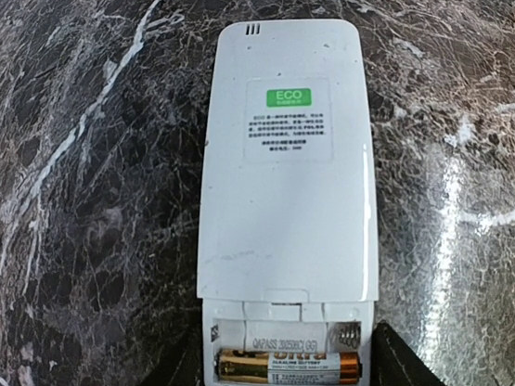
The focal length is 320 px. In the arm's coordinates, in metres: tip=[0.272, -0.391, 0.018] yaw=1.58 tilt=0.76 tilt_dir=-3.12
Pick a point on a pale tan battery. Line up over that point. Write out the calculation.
Pale tan battery: at (257, 367)
Where the gripper would land: (289, 342)
Offset right in the image ≈ -0.010 m
Offset up in the image ≈ -0.006 m
Image right, in the arm's axes = (cos(yaw), sin(yaw)) = (cos(1.58), sin(1.58)) = (-0.009, 1.000)
Image up, in the arm's axes = (-sin(yaw), cos(yaw)) = (-1.000, -0.009)
Move = offset right * image right + offset up * image up = -0.010 * (-0.009, 1.000) + (-0.006) * (-1.000, -0.009) = (0.006, -0.010) m
New position = tip + move = (0.272, -0.391) + (0.006, -0.010) = (0.278, -0.401) m
Length of the move = sqrt(0.006^2 + (-0.010)^2) = 0.012 m
Lined up before the move (within 0.02 m)? 0.012 < 0.02, so yes
